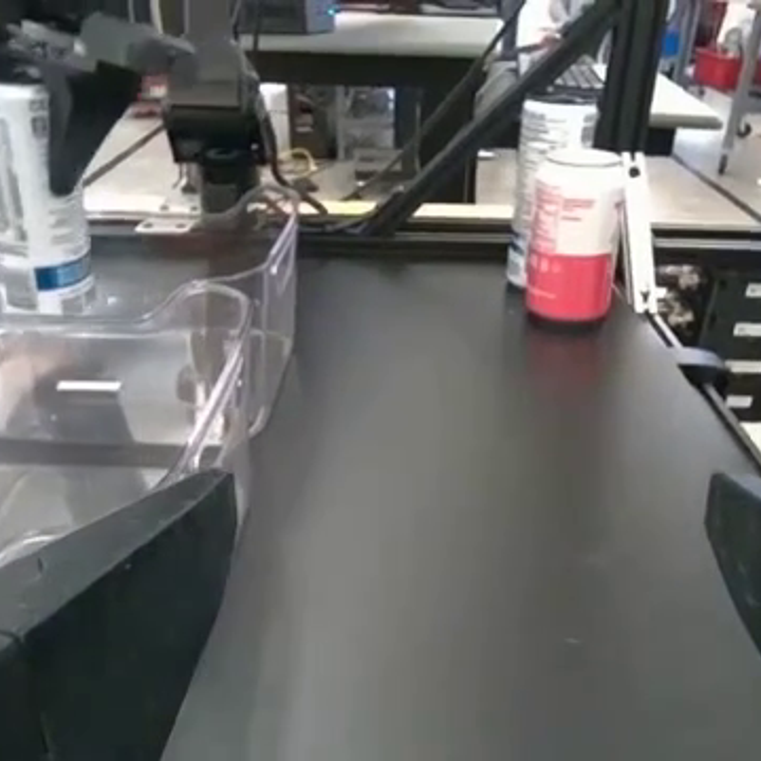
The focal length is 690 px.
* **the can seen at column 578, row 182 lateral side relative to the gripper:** Right
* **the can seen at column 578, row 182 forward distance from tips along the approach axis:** 41.2 centimeters
